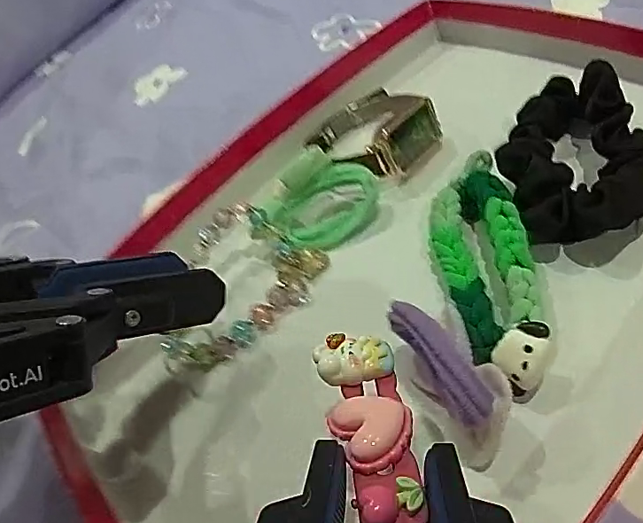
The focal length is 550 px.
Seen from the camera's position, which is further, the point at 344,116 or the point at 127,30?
the point at 127,30

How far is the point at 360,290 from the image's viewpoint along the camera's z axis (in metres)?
0.20

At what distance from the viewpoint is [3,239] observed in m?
0.33

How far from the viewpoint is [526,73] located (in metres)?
0.25

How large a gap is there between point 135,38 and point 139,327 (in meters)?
0.39

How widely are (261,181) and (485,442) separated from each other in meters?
0.17

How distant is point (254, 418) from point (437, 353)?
7.7cm

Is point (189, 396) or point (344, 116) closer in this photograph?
point (189, 396)

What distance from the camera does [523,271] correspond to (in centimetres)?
16.1

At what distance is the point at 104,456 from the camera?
19.6cm

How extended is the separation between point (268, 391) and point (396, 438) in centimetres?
7.9

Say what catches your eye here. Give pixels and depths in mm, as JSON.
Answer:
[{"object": "pink plastic heart hair clip", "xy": [379, 463], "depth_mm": 115}]

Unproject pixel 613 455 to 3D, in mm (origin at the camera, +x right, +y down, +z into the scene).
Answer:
(78, 51, 125)

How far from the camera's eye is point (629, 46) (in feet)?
0.69

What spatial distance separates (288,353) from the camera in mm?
196

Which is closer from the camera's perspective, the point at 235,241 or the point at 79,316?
the point at 79,316

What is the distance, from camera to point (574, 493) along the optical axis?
12.3cm

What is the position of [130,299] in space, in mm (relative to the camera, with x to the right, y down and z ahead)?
(-59, 11, 162)
